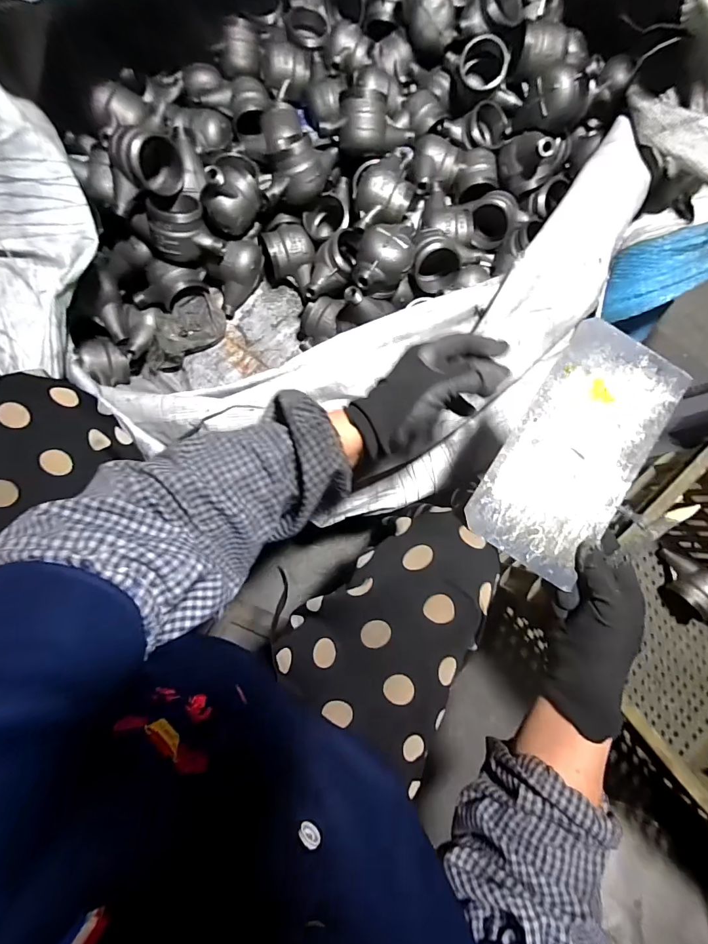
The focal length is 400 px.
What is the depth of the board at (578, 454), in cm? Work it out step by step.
Endpoints: (640, 343), (514, 561)
Actual size ≈ 23.5 cm
Size in pixels = √((640 - 514)² + (561 - 343)²) = 252 px
Depth = focal length × actual size / size in pixels = 400 × 23.5 / 252 = 37.3 cm
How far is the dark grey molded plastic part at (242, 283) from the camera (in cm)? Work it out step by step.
Endpoints: (228, 241), (232, 318)
Actual size ≈ 13.6 cm
Size in pixels = √((232 - 228)² + (318 - 241)²) = 77 px
Depth = focal length × actual size / size in pixels = 400 × 13.6 / 77 = 70.6 cm
